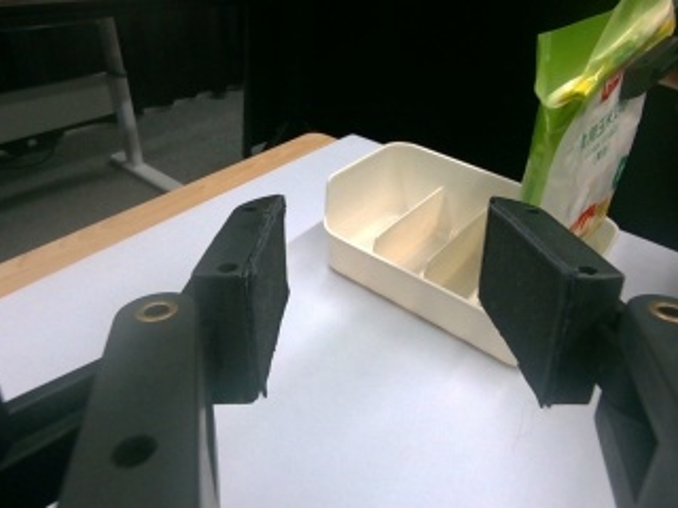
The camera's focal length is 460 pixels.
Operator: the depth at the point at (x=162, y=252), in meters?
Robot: 0.462 meters
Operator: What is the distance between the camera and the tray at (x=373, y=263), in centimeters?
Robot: 40.2 centimeters
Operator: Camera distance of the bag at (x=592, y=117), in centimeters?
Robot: 25.4 centimeters
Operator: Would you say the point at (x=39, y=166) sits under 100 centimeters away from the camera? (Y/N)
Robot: N
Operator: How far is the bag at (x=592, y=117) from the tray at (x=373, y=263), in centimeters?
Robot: 20.5 centimeters
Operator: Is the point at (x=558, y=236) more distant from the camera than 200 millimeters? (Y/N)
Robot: N
